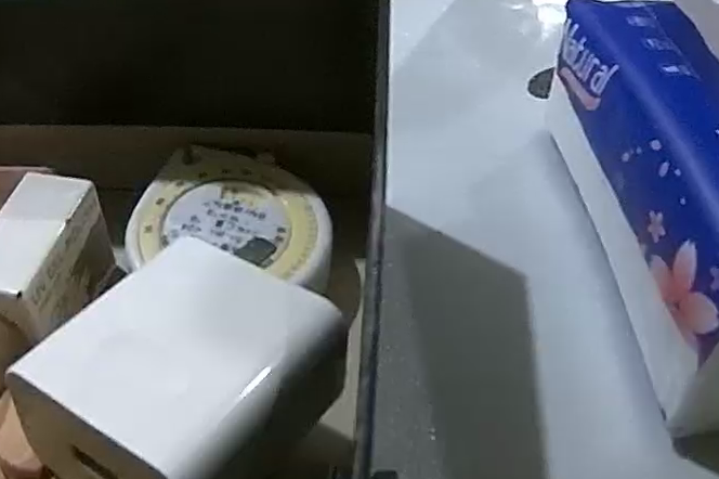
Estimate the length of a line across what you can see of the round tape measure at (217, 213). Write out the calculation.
True span ~ 5.0 cm
Endpoints: (137, 204), (330, 226)
Apparent span = sqrt((330 - 137)**2 + (226 - 204)**2) = 194 px
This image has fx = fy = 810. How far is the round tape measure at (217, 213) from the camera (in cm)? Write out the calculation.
Distance = focal length * true span / apparent span = 810 * 5.0 / 194 = 20.9 cm
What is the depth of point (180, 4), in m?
0.184
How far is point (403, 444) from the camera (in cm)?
18.0
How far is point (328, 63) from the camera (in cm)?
19.4
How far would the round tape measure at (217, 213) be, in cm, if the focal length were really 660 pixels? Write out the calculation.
Distance = focal length * true span / apparent span = 660 * 5.0 / 194 = 17.0 cm
